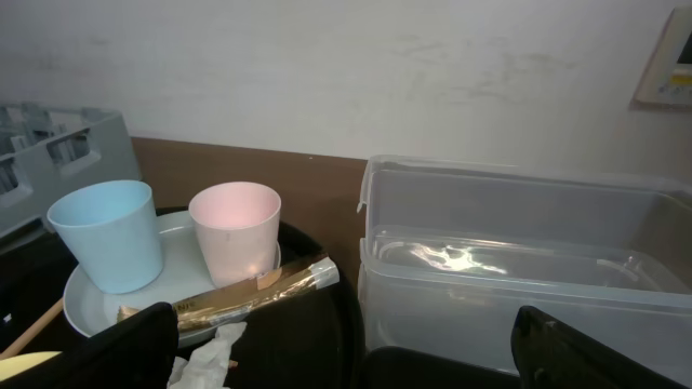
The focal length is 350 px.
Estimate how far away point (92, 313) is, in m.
0.29
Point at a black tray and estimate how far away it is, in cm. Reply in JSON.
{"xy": [298, 349], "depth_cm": 27.7}
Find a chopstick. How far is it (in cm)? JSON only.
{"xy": [39, 324], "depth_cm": 28.4}
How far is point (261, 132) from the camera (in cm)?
63.8
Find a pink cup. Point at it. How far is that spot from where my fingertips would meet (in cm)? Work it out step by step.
Where the fingertips would meet: at (342, 322), depth ≈ 9.5 cm
Pink cup: at (236, 206), depth ≈ 33.3 cm
Ahead = object depth - fingertip depth = 33.3 - 9.5 = 23.8 cm
Right of the fingertips ≈ -10.1 cm
Down from the fingertips ≈ -2.2 cm
Distance = √(ahead² + right² + down²) = √(23.8² + (-10.1)² + (-2.2)²) = 25.9 cm
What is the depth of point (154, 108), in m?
0.65
